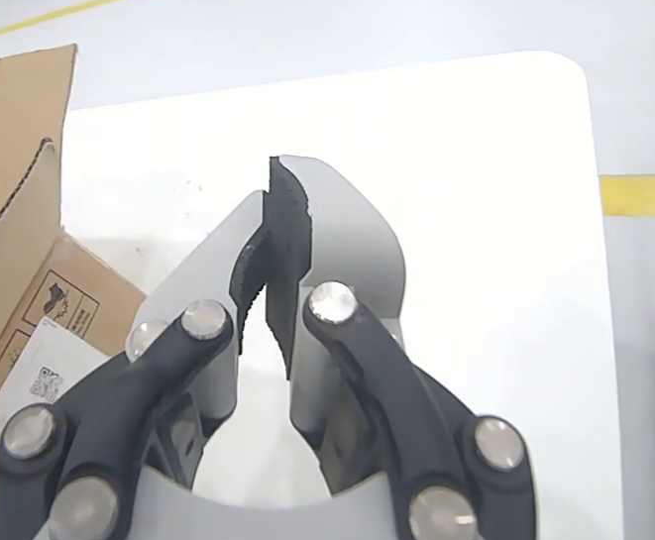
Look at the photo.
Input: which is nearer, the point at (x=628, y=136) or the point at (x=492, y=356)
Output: point at (x=492, y=356)
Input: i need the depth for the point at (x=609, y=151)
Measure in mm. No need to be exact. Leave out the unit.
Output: 1084
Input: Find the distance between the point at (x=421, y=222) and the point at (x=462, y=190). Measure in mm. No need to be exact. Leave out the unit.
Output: 36
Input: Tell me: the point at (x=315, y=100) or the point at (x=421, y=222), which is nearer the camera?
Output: point at (x=421, y=222)
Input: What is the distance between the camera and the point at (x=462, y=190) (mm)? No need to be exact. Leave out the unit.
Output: 333
